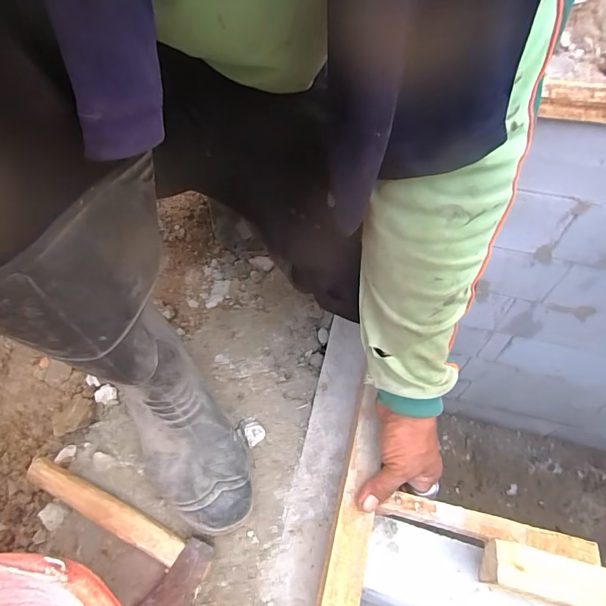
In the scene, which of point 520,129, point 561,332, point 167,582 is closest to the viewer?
point 520,129

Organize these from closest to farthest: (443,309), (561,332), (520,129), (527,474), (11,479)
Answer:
(520,129) → (443,309) → (11,479) → (561,332) → (527,474)

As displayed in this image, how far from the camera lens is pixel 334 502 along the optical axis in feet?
1.45

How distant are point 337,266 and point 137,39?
26.1 centimetres

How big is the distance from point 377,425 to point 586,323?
1.23 m

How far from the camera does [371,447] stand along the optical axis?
16.53 inches

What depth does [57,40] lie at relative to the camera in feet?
0.48

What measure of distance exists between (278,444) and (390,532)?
16.4 cm

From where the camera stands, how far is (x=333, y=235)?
37.8 cm

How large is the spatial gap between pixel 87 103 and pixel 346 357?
44.9 centimetres

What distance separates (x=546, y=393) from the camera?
161.1 centimetres

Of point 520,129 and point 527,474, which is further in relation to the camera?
point 527,474

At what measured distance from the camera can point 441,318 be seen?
330 millimetres

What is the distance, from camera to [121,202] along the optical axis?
23.1 centimetres

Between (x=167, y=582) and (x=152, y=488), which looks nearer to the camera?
(x=167, y=582)

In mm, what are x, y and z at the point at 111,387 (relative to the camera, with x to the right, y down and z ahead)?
(-259, 115, 511)

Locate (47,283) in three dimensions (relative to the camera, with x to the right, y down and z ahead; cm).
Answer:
(-13.5, -1.0, 20.2)

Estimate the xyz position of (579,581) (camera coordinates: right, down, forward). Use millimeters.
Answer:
(249, 252, 341)

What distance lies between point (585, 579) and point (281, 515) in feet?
0.97

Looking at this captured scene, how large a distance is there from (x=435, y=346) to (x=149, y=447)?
1.093ft

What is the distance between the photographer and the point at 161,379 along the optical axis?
35.1cm

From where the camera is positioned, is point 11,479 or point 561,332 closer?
point 11,479

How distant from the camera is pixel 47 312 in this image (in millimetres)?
210
